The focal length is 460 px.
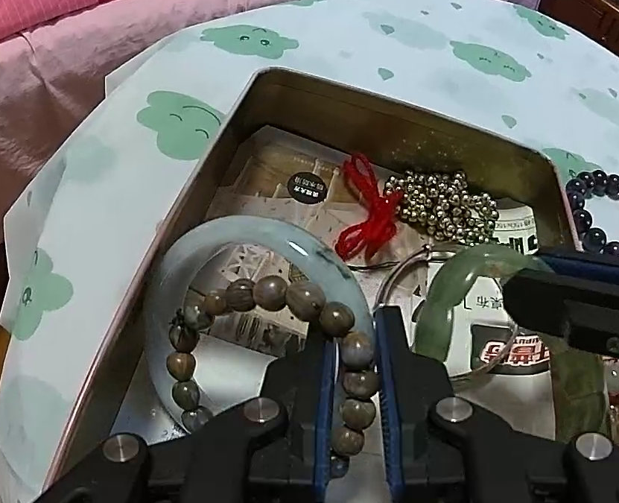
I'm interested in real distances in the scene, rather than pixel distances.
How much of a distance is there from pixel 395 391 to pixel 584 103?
1.094 feet

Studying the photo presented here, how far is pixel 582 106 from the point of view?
0.308 metres

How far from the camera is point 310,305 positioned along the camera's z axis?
0.109m

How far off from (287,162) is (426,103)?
11.6 centimetres

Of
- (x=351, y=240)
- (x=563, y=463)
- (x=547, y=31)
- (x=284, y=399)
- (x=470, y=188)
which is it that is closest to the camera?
(x=563, y=463)

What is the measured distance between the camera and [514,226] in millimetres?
213

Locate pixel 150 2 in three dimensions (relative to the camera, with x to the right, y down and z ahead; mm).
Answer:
(-252, -367, 592)

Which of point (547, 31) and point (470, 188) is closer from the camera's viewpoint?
point (470, 188)

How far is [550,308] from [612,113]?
0.301m

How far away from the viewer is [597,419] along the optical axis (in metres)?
0.122

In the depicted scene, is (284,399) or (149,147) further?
(149,147)

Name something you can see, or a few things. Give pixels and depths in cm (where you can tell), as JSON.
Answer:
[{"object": "open rectangular metal tin", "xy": [496, 143], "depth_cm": 19.8}, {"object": "brown seed-bead bracelet", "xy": [273, 352]}, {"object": "pale jade bangle", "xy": [191, 265]}, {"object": "red knotted cord", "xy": [373, 210]}, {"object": "translucent green bangle", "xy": [451, 292]}, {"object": "cloud-print tablecloth", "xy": [421, 39], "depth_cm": 32.0}]

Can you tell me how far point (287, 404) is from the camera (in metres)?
0.087

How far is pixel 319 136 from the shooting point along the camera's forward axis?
222 mm

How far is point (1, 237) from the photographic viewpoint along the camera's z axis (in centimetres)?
62.6

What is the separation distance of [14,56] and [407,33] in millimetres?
523

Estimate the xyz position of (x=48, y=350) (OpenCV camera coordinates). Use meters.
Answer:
(-0.097, 0.039, 0.148)

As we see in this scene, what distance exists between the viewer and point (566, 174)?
0.259 metres
